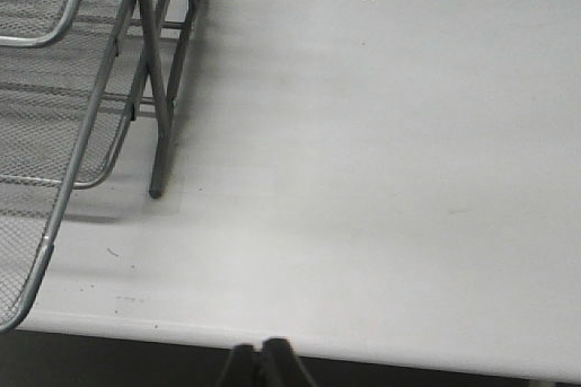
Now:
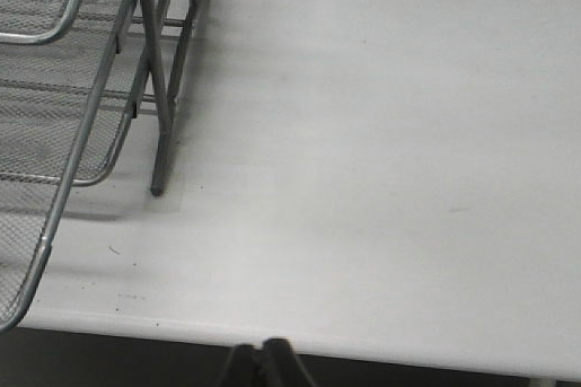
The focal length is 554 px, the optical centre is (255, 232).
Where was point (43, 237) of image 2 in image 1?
[45, 238]
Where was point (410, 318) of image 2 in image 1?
[408, 320]
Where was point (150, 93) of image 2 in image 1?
[149, 95]
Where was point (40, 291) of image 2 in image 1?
[40, 293]
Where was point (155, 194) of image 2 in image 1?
[153, 196]
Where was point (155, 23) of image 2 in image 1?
[153, 25]
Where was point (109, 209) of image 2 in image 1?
[109, 211]
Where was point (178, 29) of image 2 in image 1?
[177, 32]
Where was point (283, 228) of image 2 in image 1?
[282, 230]
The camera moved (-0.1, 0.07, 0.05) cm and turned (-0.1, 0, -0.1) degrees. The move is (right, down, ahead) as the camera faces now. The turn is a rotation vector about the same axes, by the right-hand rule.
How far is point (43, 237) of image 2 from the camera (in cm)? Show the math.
Same point in image 1: (45, 238)
Lens distortion: small
With the camera's turn undone = (45, 238) rotated by (0.1, 0, 0.1) degrees = (45, 237)
Shift in x = 45 - 43 = 2 px, too small to triangulate
Depth ≈ 29.3 cm
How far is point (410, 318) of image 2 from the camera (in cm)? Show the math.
Same point in image 1: (408, 320)
Lens distortion: small
With the camera's turn undone = (408, 320) rotated by (0.1, 0, 0.1) degrees = (408, 319)
Shift in x = 408 - 410 = -2 px, too small to triangulate
Depth ≈ 39.8 cm
